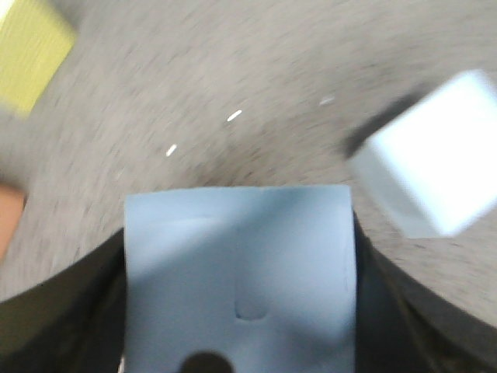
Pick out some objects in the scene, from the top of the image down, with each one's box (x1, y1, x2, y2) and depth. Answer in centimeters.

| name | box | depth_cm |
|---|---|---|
| yellow box | [0, 0, 75, 116] | 23.8 |
| white box | [349, 71, 497, 238] | 17.9 |
| orange box | [0, 185, 26, 260] | 23.8 |

